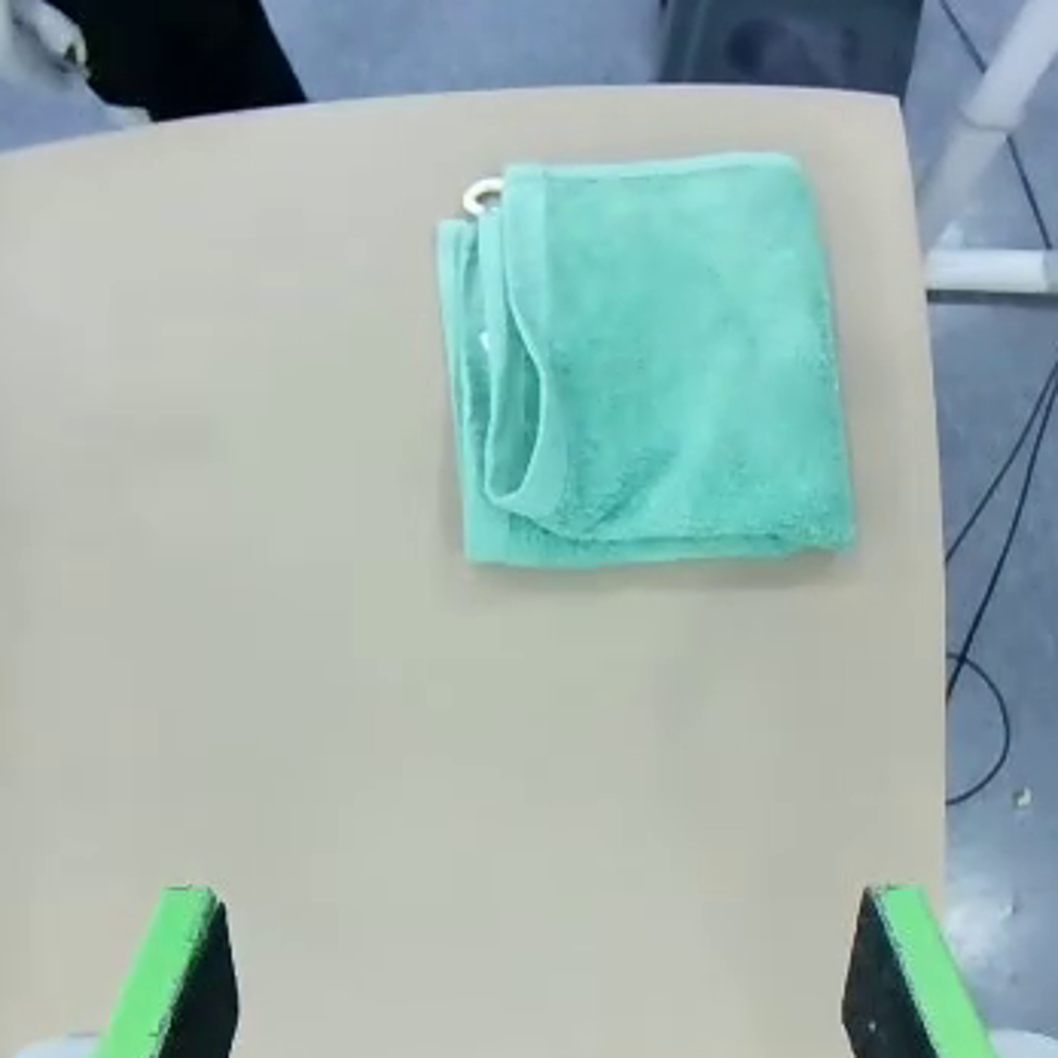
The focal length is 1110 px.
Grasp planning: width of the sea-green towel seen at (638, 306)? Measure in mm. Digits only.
174

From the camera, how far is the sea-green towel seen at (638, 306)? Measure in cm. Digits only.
47.7

